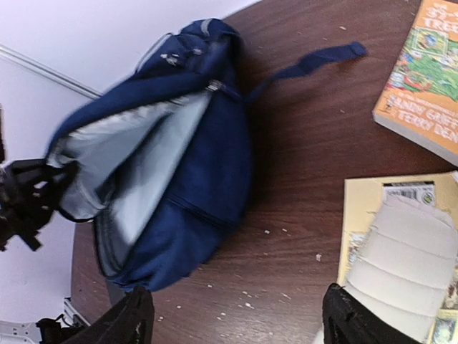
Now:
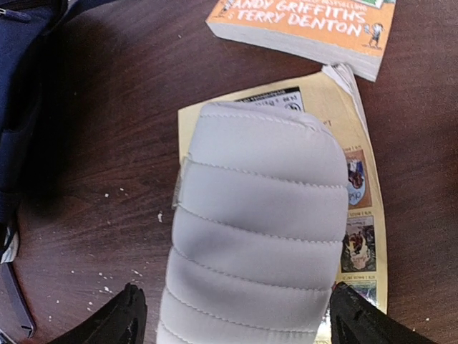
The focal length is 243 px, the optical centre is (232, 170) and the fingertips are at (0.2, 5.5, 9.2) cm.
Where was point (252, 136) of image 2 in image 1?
[417, 225]
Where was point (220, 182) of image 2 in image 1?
[395, 249]
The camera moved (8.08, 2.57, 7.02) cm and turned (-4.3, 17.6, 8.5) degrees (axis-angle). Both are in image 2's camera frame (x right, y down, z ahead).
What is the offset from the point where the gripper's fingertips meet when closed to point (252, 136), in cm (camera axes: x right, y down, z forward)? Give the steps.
In image 1: (417, 225)
Lens distortion: too large to triangulate
Estimated depth ≈ 10.5 cm
Right of the camera = (x − centre x) × depth / focal length = (252 − 232) × 10.5 / 243 = 0.9 cm
Down from the camera = (y − centre y) × depth / focal length = (136 − 170) × 10.5 / 243 = -1.5 cm
Offset = (right, down, depth) − fingertips = (0.9, -1.5, 10.5) − (0.2, 5.5, 9.2) = (0.7, -7.0, 1.3) cm
Between the fingers? no
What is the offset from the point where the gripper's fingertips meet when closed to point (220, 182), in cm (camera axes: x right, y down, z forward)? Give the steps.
In image 1: (395, 249)
Lens distortion: too large to triangulate
Estimated depth ≈ 10.7 cm
Right of the camera = (x − centre x) × depth / focal length = (220 − 232) × 10.7 / 243 = -0.5 cm
Down from the camera = (y − centre y) × depth / focal length = (182 − 170) × 10.7 / 243 = 0.5 cm
Offset = (right, down, depth) − fingertips = (-0.5, 0.5, 10.7) − (0.2, 5.5, 9.2) = (-0.7, -5.0, 1.5) cm
Between the fingers? no
